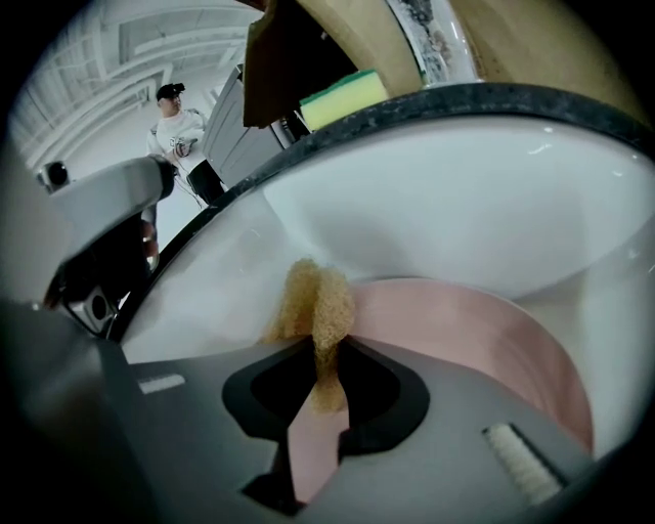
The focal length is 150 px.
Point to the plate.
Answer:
(481, 339)

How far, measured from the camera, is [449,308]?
0.343 feet

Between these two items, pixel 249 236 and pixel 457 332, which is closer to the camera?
pixel 457 332

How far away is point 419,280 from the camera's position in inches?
4.86

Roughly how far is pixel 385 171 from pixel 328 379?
0.151 m

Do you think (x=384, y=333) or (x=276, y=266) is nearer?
(x=384, y=333)

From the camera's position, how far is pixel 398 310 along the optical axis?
0.124 metres

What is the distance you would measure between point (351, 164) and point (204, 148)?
2.765 ft

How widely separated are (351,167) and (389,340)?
0.461ft

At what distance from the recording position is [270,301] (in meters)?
0.165

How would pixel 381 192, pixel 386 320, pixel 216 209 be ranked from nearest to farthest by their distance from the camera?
pixel 381 192, pixel 386 320, pixel 216 209

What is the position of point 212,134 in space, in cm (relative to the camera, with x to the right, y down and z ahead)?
(-45.1, -48.7, 41.4)

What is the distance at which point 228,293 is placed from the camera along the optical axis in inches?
5.92

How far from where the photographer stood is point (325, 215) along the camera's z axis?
0.147 m

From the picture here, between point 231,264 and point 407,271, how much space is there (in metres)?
0.184

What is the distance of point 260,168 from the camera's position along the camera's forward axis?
0.464ft

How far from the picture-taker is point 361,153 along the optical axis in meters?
0.091

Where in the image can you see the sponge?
(315, 312)

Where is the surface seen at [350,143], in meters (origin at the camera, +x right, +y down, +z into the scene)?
(0.015, -0.079, 0.090)
